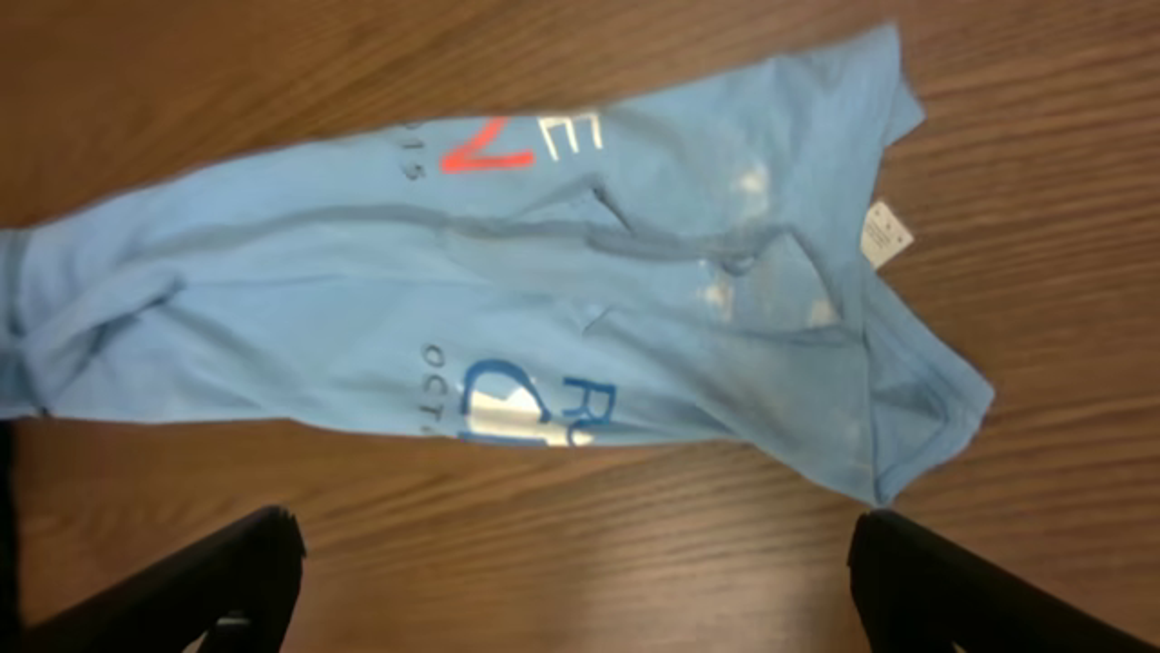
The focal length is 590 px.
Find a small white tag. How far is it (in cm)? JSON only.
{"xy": [885, 231], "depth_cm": 29.7}
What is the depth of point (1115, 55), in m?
0.263
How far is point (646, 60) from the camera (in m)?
0.318
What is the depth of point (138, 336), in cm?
43.6
